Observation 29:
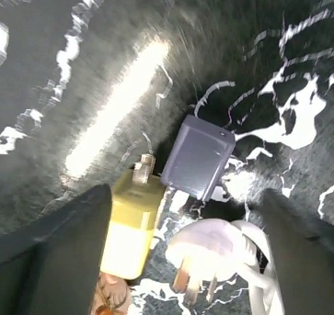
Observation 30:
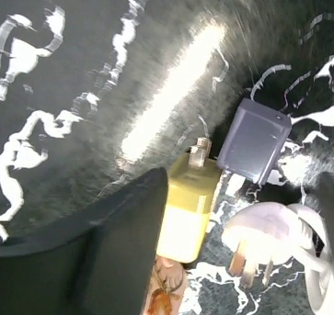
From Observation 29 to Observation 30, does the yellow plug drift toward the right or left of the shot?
right
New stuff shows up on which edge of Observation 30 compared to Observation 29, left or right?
left
